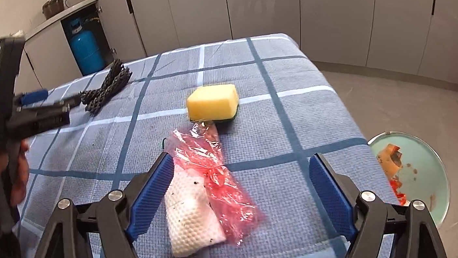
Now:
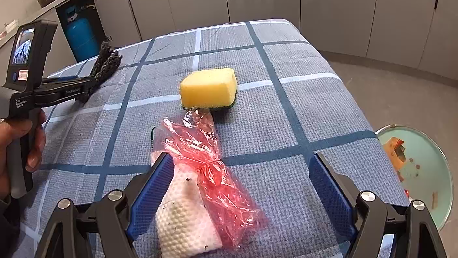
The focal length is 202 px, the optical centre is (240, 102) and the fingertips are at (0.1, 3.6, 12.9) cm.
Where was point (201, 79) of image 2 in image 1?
[206, 95]
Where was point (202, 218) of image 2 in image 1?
[207, 215]
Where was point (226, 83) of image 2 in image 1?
[228, 98]
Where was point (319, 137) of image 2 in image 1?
[313, 145]
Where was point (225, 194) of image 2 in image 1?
[228, 193]
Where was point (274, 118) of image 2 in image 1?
[271, 129]
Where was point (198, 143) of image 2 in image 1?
[205, 151]
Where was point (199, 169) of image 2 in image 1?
[205, 173]
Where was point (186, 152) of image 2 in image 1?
[194, 159]
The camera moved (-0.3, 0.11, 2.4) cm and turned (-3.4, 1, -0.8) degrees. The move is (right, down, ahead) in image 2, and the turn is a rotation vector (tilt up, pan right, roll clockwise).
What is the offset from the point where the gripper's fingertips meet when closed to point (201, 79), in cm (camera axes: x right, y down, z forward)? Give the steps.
In image 1: (206, 95)
Lens distortion: small
Without the rotation = (206, 95) rotated by (3.4, -1, 0.8) degrees = (202, 82)
Disparity in y = 82 − 79 = 3 px, too small to triangulate
Depth by eye ≈ 19.0 cm
Right of the camera = (x − centre x) × depth ÷ focal length = (201 − 240) × 19.0 ÷ 202 = -3.7 cm
Down from the camera = (y − centre y) × depth ÷ focal length = (79 − 102) × 19.0 ÷ 202 = -2.2 cm
Offset = (right, down, depth) − fingertips = (-3.7, -2.2, 19.0) − (0.1, 3.6, 12.9) = (-3.8, -5.8, 6.1) cm
Between the fingers? no
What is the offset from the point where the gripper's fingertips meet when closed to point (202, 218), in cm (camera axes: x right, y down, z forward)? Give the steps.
In image 1: (207, 215)
Lens distortion: large, but it mostly cancels out here
Without the rotation = (207, 215) rotated by (3.4, -1, 0.8) degrees = (203, 200)
Disparity in y = 200 − 218 = -18 px
Pixels from centre = 200 − 102 = 98 px
Depth = (focal length × move down − pixels from centre × move ahead) ÷ disparity = (202 × 0.11 − 98 × 2.4) ÷ (-18) = (22.22 − 235.2) ÷ (-18) = -212.98 ÷ (-18) = 11.8 cm
Right of the camera ≈ -2.6 cm
Down from the camera ≈ 7.8 cm
Offset = (right, down, depth) − fingertips = (-2.6, 7.8, 11.8) − (0.1, 3.6, 12.9) = (-2.7, 4.2, -1.1) cm
Between the fingers? no
